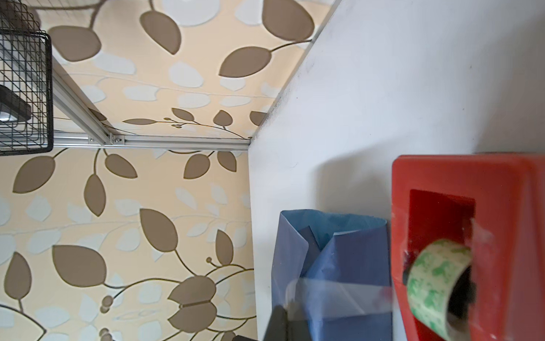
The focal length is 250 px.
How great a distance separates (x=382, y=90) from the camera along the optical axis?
21.7 centimetres

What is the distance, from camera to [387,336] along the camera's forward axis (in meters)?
0.201

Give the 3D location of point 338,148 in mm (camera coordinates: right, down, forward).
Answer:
(78, -23, 285)

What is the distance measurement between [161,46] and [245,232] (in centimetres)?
60.4

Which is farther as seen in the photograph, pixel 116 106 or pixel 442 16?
pixel 116 106

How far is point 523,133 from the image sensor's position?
0.402 feet

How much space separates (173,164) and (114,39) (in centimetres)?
48.8

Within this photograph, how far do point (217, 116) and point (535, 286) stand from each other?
66.3 centimetres

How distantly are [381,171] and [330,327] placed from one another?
12.9 centimetres

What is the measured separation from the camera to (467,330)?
92mm

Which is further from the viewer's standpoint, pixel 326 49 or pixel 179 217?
pixel 179 217

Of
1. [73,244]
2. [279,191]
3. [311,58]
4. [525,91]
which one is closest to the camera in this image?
[525,91]

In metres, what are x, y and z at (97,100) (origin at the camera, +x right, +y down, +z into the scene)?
(-0.383, -0.142, 0.561)

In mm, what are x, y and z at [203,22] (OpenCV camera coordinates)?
(-96, -194, 358)

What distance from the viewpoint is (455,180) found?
0.093 metres

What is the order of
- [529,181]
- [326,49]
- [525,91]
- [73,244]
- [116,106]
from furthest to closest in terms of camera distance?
[73,244] → [116,106] → [326,49] → [525,91] → [529,181]

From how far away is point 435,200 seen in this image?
0.382ft

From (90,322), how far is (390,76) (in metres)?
0.914

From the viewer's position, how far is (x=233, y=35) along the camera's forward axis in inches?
15.15

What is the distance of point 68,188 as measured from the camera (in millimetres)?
738

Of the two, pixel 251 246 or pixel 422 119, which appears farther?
pixel 251 246

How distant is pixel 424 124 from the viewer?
0.580 feet

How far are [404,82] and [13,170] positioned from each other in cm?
96.9
